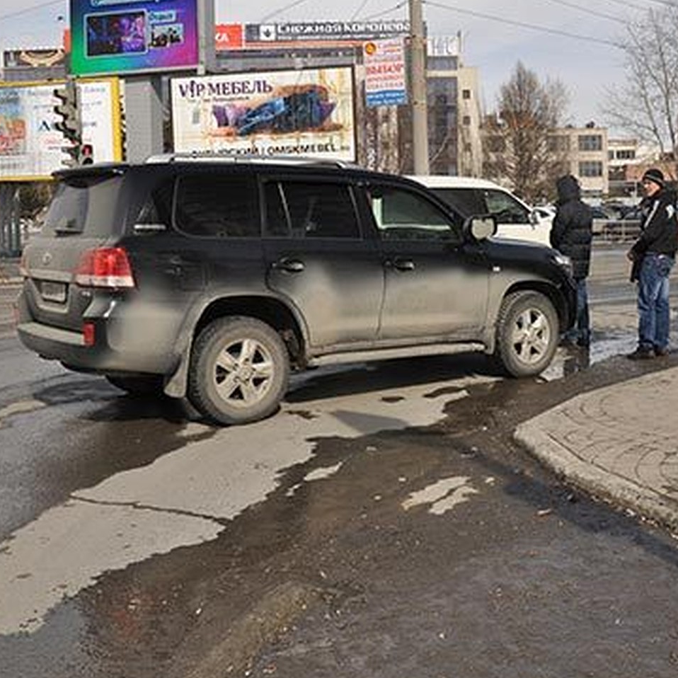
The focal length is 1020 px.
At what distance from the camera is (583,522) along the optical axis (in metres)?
4.97

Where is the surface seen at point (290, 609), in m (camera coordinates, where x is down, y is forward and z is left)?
(1.06, 4.04, 0.19)

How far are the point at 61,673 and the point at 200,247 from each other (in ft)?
12.9

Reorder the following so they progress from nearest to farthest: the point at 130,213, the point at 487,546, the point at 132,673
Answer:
the point at 132,673 < the point at 487,546 < the point at 130,213

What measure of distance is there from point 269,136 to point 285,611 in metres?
30.4

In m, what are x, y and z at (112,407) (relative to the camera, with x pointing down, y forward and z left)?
(0.54, 8.21, 1.81)

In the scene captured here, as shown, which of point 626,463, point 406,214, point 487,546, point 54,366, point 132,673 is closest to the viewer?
point 132,673

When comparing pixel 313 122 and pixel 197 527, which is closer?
pixel 197 527

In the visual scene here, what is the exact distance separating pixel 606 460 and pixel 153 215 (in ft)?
11.2

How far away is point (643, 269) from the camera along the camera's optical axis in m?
9.45

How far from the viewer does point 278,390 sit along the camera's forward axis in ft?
24.5

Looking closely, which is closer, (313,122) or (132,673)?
(132,673)

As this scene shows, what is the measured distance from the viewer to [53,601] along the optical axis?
14.0 ft

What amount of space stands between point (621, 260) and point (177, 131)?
15.6 meters

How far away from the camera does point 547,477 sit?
578cm

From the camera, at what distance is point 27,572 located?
4605 mm

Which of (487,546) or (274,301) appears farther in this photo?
(274,301)

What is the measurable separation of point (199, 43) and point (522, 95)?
148 ft

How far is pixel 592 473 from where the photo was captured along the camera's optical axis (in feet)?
18.2

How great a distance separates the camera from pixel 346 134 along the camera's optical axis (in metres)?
33.0

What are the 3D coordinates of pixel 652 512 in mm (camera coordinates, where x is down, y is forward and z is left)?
(850, 4956, -1532)

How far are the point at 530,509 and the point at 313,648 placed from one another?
1877 mm

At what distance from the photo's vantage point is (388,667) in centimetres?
353
